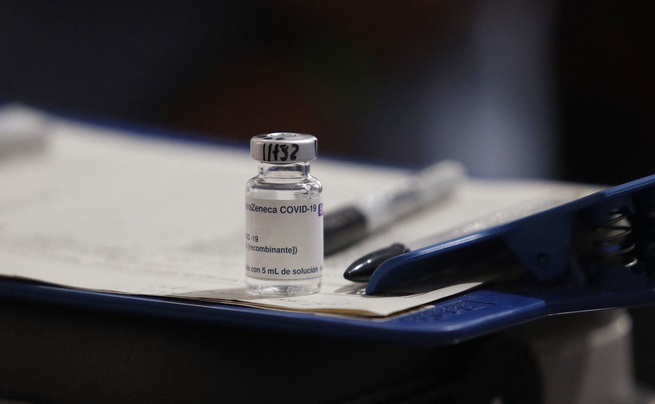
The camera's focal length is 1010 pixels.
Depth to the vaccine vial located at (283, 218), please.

It's 289 mm away.

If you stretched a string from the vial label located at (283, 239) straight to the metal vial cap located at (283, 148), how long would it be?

About 26 mm.

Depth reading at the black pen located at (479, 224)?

Around 327 mm.

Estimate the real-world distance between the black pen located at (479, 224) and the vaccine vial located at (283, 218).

Estimated: 73 mm.

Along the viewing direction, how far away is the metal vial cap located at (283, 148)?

Approximately 287 mm.

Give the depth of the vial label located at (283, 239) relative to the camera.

The vial label located at (283, 239) sits about 290 mm away.

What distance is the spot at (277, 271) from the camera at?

Approximately 290 mm.

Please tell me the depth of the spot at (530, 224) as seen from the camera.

Its depth is about 286 mm.

